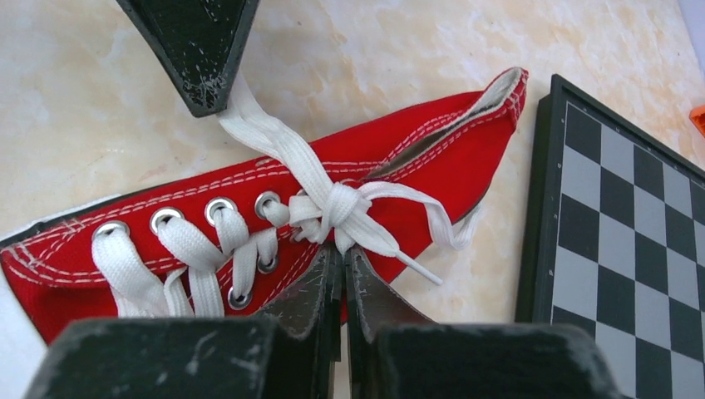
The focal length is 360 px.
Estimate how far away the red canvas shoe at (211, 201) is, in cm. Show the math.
Actual span ≈ 18.5 cm
Edge pixels: (30, 227), (499, 161)
Span in pixels = sqrt((499 - 30)^2 + (227 - 161)^2) = 474 px
Depth = focal length * actual span / span in pixels = 360 * 18.5 / 474 = 14.1 cm
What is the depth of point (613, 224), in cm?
24.0
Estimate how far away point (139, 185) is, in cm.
15.3
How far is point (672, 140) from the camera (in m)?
0.336
